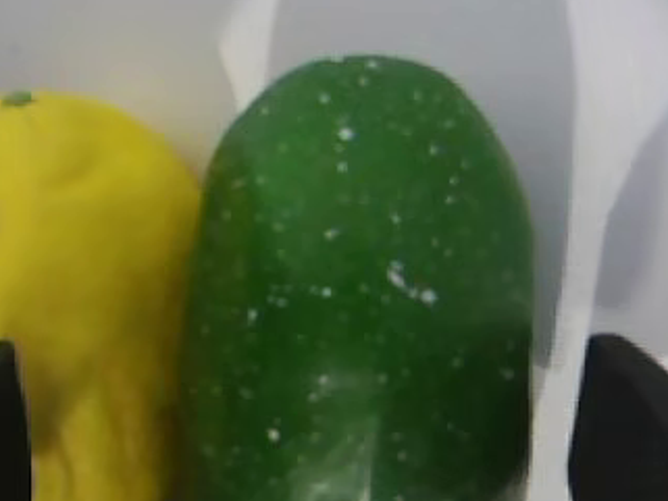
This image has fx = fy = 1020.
Which is closer: the spot at pixel (x=319, y=30), the spot at pixel (x=419, y=412)? Answer: The spot at pixel (x=419, y=412)
Estimate how far from the lens the spot at pixel (x=26, y=23) is. Answer: 160 millimetres
depth check: the spot at pixel (x=111, y=450) vs the spot at pixel (x=390, y=173), which is farther Answer: The spot at pixel (x=111, y=450)
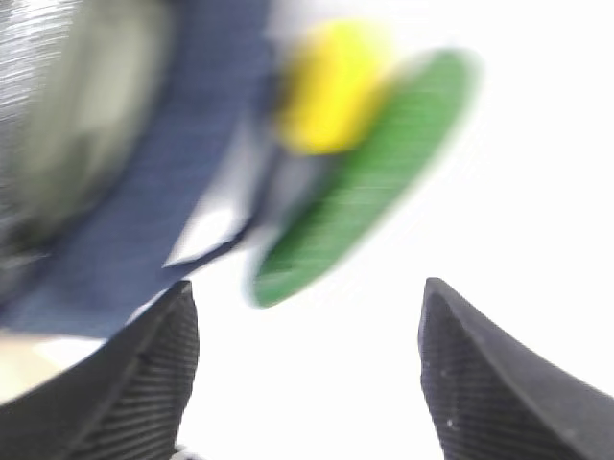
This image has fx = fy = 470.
Which is closer: the spot at pixel (x=121, y=416), the spot at pixel (x=530, y=165)? Answer: The spot at pixel (x=121, y=416)
Estimate how far from the lens the spot at pixel (x=293, y=415) is. Answer: 376 millimetres
depth check: the spot at pixel (x=450, y=372) vs the spot at pixel (x=453, y=22), which is farther Answer: The spot at pixel (x=453, y=22)
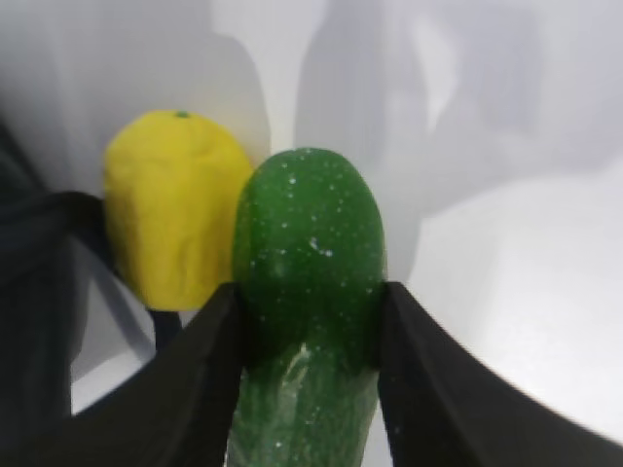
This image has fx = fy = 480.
Which is closer: the spot at pixel (x=342, y=363), the spot at pixel (x=27, y=33)? Answer: The spot at pixel (x=342, y=363)
Estimate how far from the lens the spot at pixel (x=423, y=376) is. Answer: 80 millimetres
depth check: the spot at pixel (x=161, y=422) vs the spot at pixel (x=434, y=348), which is farther Answer: The spot at pixel (x=434, y=348)
